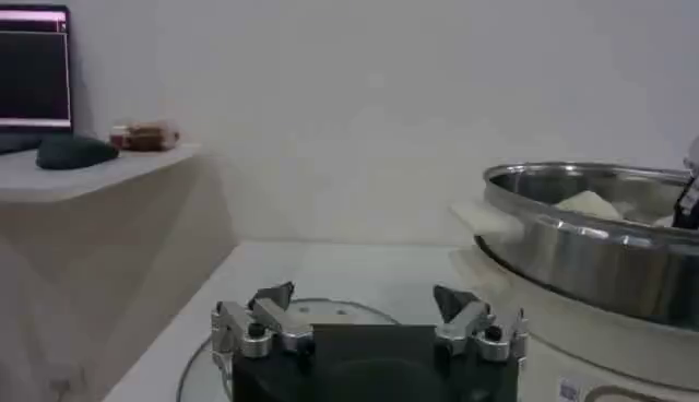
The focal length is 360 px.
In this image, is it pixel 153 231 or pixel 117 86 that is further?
pixel 153 231

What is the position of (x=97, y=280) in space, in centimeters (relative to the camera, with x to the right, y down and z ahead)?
(-58.9, 18.6, 84.4)

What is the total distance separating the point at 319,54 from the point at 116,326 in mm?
800

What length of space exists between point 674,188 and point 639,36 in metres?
0.350

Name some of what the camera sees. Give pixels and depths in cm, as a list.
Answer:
- pot [595,257]: 28.4 cm
- lid [328,315]: 50.3 cm

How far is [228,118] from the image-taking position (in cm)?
72.5

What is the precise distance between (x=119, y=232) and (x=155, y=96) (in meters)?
0.319

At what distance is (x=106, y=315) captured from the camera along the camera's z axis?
867 millimetres

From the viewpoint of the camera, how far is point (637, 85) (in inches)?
25.59

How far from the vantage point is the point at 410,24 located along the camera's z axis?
25.68 inches

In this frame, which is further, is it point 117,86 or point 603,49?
point 117,86

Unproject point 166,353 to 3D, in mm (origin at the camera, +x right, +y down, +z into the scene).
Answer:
(-218, 184, 433)

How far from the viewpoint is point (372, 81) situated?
0.685 meters

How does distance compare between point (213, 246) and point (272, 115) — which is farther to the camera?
point (213, 246)

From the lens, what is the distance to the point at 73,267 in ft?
2.751

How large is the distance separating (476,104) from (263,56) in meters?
0.416

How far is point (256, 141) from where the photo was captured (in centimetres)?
73.3

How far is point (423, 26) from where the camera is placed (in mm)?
651
